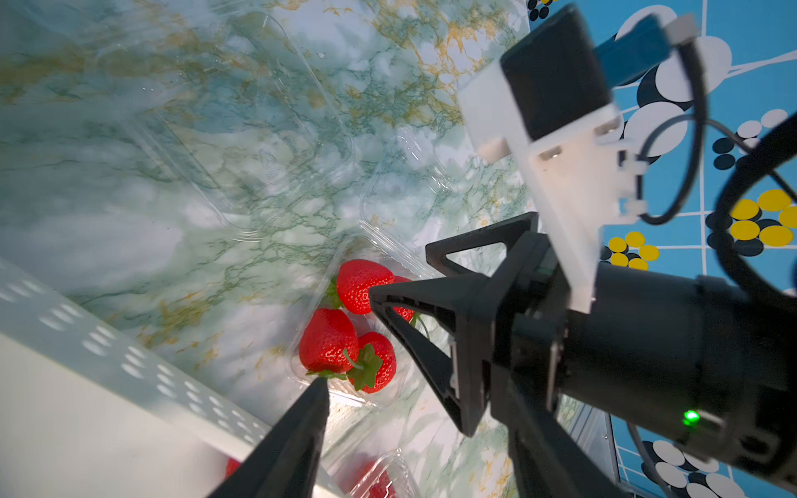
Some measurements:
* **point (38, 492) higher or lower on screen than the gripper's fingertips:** lower
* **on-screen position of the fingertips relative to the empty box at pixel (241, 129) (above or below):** below
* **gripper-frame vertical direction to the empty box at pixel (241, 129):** up
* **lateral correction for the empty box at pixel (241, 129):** left
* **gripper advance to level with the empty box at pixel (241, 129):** 13.2 cm
